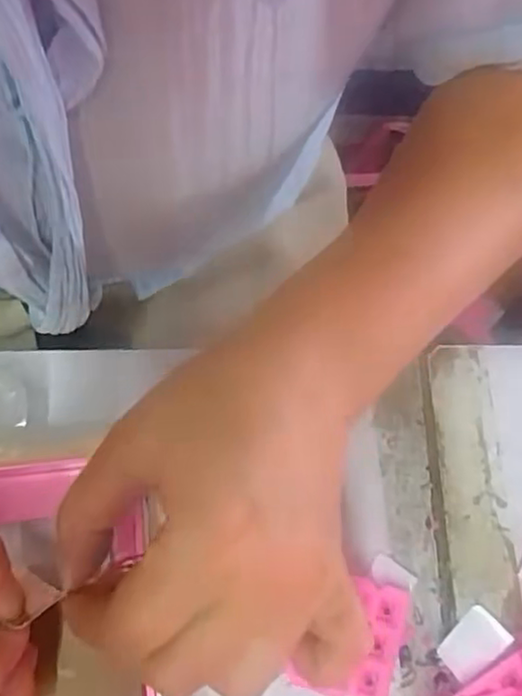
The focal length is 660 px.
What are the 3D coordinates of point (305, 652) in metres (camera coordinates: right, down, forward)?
(0.015, 0.104, 0.220)

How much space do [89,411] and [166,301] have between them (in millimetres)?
101

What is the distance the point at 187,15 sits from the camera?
19.5 centimetres

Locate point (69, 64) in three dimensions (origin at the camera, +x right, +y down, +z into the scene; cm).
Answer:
(-5.8, -8.5, 20.4)

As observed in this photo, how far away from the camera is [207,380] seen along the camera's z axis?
0.210 meters

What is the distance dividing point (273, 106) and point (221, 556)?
16.0 centimetres

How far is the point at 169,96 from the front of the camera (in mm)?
219

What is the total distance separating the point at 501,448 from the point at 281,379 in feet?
0.492

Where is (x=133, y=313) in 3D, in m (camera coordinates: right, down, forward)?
(-0.076, -0.020, 0.394)

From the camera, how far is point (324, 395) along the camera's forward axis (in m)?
0.226

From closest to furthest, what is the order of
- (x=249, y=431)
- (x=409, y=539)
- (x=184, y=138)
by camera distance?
1. (x=249, y=431)
2. (x=184, y=138)
3. (x=409, y=539)

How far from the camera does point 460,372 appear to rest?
0.325m

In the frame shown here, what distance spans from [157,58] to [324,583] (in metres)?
0.175

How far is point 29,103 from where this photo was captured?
0.661 feet

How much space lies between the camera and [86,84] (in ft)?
0.690

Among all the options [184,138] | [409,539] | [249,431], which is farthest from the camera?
[409,539]

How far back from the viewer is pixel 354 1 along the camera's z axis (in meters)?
0.237

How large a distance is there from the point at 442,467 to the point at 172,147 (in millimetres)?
186

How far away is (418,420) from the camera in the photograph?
0.328m

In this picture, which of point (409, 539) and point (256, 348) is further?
point (409, 539)
